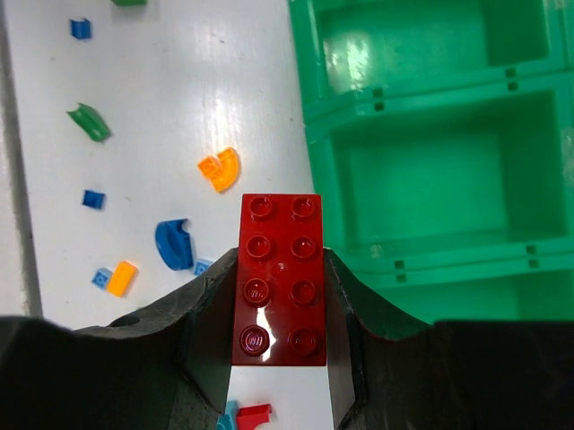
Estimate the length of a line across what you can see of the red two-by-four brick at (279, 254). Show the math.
Actual span ≈ 6.3 cm
Endpoints: (279, 194), (279, 365)
Span in the image = 365 − 194 = 171 px
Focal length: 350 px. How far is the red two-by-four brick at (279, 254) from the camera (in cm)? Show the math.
Depth = focal length × actual span ÷ span in the image = 350 × 6.3 ÷ 171 = 12.9 cm
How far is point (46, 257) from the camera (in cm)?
36.2
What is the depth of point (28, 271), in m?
0.36
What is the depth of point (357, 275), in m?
0.26
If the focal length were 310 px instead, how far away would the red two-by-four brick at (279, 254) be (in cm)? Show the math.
Depth = focal length × actual span ÷ span in the image = 310 × 6.3 ÷ 171 = 11.4 cm
